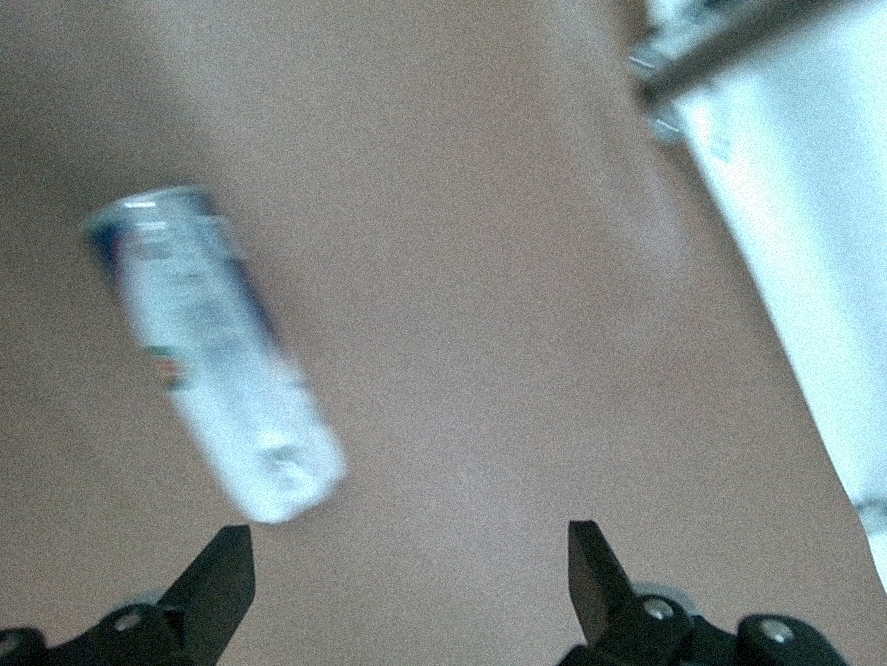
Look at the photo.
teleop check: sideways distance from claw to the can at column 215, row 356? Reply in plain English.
The TCP must translate sideways to align with the can at column 215, row 356, by 0.135 m left.

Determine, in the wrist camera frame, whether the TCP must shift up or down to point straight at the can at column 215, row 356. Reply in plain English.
To face the can at column 215, row 356 head-on, the arm should shift in its camera frame up.

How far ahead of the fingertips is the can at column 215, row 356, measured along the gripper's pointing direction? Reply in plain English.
For the fingertips to be even with the can at column 215, row 356, the arm must advance 0.183 m.

